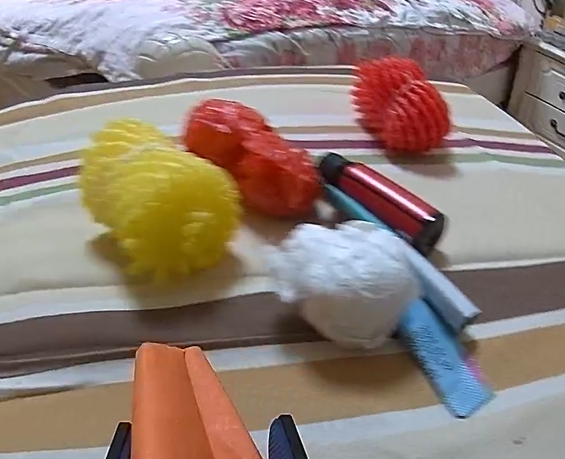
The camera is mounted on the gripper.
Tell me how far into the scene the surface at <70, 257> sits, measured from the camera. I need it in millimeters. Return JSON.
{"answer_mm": 186}

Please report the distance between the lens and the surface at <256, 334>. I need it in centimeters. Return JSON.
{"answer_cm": 16.1}

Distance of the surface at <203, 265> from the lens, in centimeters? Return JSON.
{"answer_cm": 17.7}

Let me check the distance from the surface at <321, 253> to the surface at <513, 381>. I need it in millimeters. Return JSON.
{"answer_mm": 92}

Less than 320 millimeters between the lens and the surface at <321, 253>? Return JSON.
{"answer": true}

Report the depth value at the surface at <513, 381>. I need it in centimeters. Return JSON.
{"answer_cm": 15.4}

